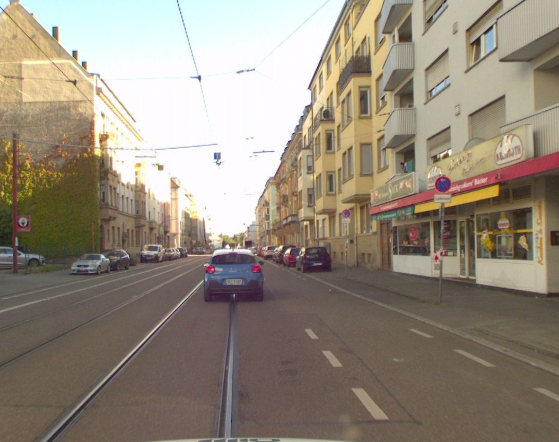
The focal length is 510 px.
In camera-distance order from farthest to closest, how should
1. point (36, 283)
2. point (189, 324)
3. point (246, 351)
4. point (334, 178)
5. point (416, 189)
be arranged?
point (334, 178) → point (36, 283) → point (416, 189) → point (189, 324) → point (246, 351)

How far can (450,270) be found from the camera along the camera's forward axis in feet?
66.4

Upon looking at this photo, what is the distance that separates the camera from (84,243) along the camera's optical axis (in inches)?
1735

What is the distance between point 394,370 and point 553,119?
819 centimetres

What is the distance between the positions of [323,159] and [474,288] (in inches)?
940

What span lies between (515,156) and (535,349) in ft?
20.6

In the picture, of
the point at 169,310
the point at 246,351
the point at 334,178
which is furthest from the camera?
the point at 334,178

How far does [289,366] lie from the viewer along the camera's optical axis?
22.1ft

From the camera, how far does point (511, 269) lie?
1490 cm

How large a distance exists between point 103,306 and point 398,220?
50.6ft

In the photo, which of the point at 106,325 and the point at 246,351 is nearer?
the point at 246,351

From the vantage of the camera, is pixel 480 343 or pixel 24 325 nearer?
pixel 480 343

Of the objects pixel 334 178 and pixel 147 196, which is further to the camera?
pixel 147 196

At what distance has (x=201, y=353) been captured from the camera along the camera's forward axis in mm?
7542

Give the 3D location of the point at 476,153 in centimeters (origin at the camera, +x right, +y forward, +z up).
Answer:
(520, 1450, 175)

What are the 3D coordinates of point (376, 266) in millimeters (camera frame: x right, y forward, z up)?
(5097, 28478, -2474)

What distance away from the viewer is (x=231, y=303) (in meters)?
14.6

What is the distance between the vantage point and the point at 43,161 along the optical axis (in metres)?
44.4

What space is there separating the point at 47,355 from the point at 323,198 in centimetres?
3317

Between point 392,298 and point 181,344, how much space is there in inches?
353

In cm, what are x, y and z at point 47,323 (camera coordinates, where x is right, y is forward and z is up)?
(-499, 1048, -217)

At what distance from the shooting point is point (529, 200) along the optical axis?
14.0 metres

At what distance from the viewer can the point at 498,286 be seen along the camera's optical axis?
51.3ft
